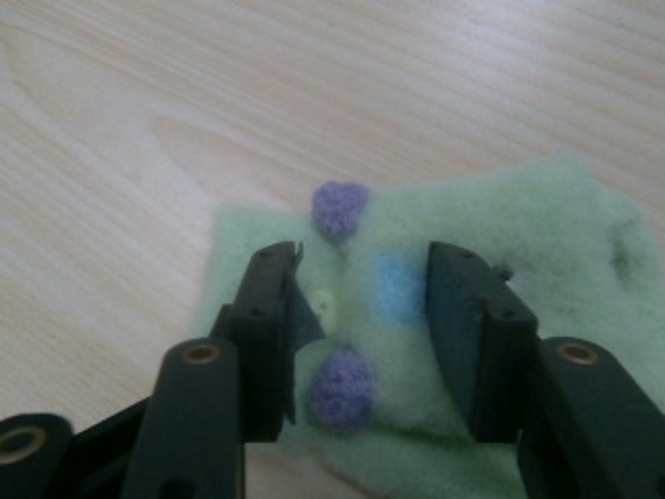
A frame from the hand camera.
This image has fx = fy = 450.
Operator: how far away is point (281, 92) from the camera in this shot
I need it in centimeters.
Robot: around 15.0 cm
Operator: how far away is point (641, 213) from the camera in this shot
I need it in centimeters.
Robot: around 13.4 cm
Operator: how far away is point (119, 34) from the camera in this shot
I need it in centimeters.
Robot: around 16.0 cm
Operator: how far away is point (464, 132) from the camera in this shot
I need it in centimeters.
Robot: around 14.4 cm
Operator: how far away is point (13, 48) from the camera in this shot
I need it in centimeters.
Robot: around 15.7 cm
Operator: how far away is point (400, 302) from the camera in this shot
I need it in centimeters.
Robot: around 8.8 cm
